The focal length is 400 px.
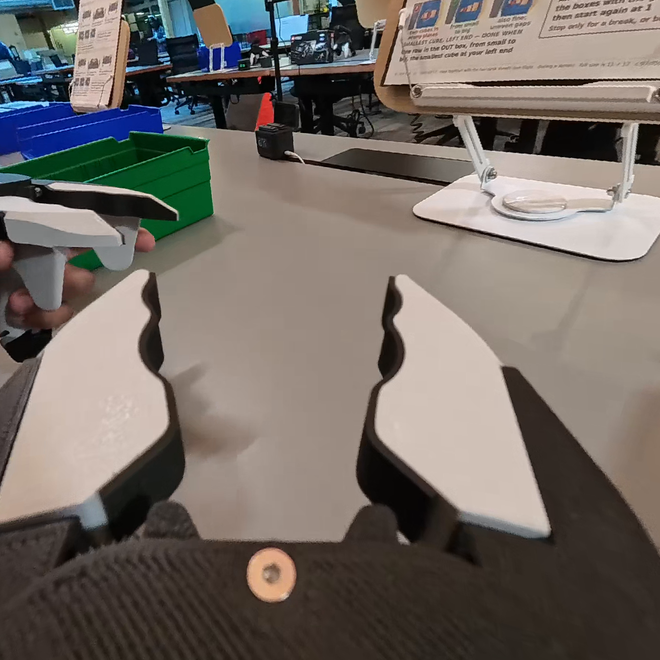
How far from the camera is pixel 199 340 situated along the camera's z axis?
0.334 m

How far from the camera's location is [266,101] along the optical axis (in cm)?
316.9

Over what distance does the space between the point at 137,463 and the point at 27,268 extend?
0.200 meters

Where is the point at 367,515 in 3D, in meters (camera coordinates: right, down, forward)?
(0.005, 0.027, 0.065)

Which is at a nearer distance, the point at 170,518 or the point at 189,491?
the point at 170,518

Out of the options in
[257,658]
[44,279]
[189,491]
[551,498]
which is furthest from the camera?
[189,491]

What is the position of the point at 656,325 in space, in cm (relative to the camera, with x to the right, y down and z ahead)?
(22.7, -0.6, 32.6)

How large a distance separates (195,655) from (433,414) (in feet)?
0.178

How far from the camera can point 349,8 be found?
322.5 cm

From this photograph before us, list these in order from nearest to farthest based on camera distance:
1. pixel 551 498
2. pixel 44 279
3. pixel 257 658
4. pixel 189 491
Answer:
pixel 257 658 < pixel 551 498 < pixel 44 279 < pixel 189 491

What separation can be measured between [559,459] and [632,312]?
321 millimetres

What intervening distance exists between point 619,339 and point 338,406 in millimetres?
204

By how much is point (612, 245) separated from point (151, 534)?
18.39 inches

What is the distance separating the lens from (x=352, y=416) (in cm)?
26.8

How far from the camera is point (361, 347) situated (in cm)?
31.9

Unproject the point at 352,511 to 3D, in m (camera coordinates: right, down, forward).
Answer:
(0.008, 0.092, 0.221)

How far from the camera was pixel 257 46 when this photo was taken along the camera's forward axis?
2.728m

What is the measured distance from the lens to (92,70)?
1036mm

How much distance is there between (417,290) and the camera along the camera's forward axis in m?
0.121

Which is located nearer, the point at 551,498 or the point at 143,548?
the point at 143,548

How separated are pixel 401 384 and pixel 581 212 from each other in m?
0.480

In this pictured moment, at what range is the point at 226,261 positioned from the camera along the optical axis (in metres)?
0.439
